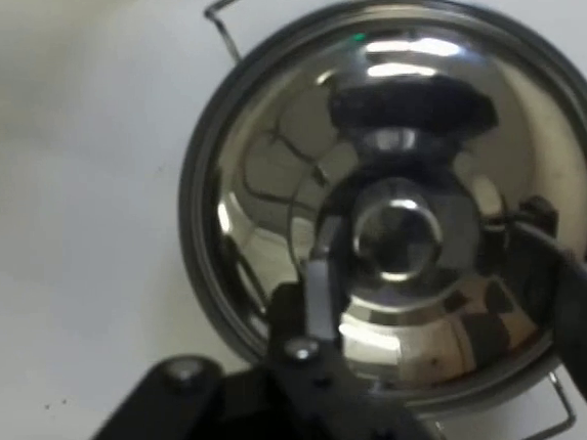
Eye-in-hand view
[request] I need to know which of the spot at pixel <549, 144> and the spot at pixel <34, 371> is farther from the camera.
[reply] The spot at pixel <34, 371>.
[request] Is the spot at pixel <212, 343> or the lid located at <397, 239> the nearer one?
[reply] Should be the lid located at <397, 239>.
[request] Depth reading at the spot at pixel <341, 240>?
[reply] Roughly 7.0 inches from the viewpoint.
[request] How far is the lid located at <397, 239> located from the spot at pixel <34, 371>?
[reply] About 4.9 inches, straight-line.
